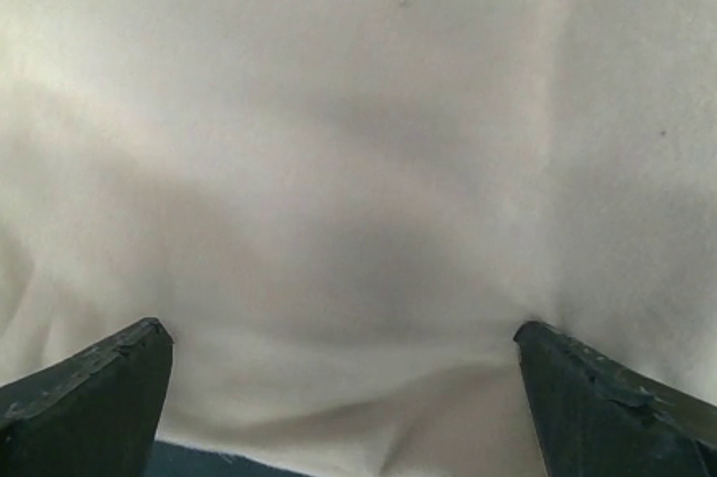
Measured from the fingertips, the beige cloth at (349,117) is 5.0 cm away.
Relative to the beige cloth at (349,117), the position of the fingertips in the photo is lower.
